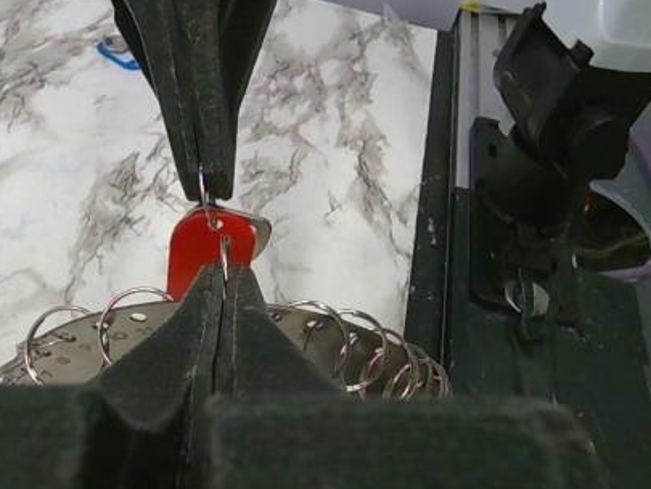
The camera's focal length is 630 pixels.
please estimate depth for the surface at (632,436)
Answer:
Roughly 381 millimeters
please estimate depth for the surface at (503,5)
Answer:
Roughly 684 millimeters
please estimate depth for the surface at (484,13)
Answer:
Roughly 691 millimeters
